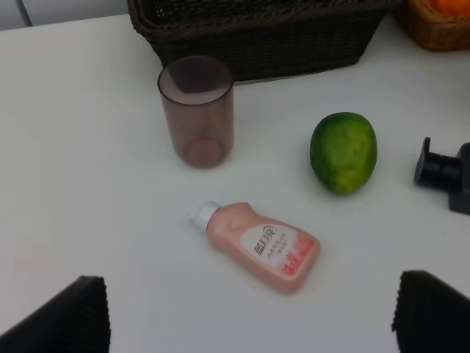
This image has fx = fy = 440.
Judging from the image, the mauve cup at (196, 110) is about 11.1 cm long.
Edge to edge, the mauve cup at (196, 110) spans 6.3 cm.
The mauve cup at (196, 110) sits 38.8 cm from the camera.
